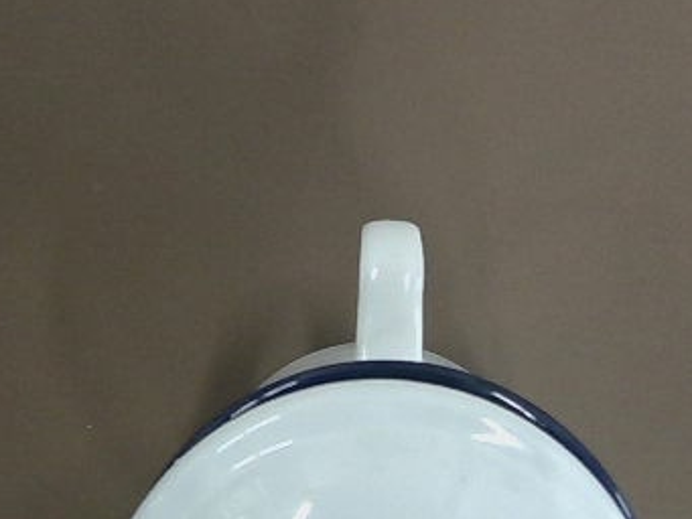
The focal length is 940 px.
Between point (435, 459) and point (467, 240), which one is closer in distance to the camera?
point (435, 459)

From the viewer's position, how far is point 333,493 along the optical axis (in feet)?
0.544

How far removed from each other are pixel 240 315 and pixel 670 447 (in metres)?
0.136

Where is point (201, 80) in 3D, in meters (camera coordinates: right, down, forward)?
(-0.044, -0.054, 0.284)

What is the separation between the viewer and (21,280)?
0.287 m

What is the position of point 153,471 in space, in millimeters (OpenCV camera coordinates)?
(-59, 65, 288)

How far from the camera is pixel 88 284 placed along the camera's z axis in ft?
0.940

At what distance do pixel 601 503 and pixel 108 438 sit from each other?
0.543 ft

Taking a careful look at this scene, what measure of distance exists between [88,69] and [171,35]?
2.7 cm

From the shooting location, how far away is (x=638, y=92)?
0.931 ft

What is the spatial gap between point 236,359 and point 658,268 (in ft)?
0.427

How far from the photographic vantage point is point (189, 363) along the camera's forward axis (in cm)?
28.7

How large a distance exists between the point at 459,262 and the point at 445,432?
0.123 metres

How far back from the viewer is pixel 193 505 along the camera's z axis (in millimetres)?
169

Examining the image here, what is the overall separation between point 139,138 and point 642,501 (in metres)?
0.188

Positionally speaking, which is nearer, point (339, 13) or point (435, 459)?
point (435, 459)

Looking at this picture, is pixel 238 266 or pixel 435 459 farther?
pixel 238 266

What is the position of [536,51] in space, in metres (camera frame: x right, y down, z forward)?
(0.057, -0.062, 0.284)

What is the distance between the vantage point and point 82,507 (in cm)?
28.8

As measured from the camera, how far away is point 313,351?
28.6 cm

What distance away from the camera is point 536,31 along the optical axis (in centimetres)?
28.3
